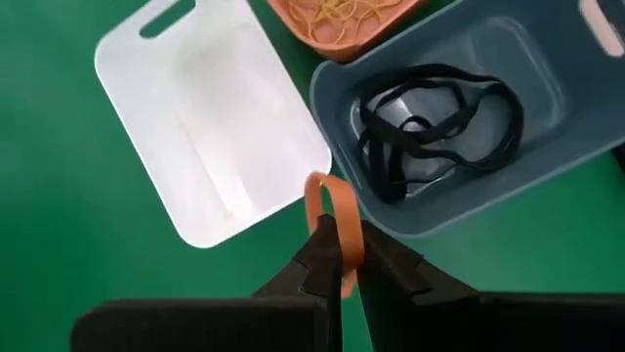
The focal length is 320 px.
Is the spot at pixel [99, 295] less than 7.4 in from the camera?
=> no
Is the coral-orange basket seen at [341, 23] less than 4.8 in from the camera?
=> no
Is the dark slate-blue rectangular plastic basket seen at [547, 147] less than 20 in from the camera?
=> yes
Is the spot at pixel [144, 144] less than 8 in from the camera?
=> no
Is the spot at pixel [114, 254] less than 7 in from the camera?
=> no
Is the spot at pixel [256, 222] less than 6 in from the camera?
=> no
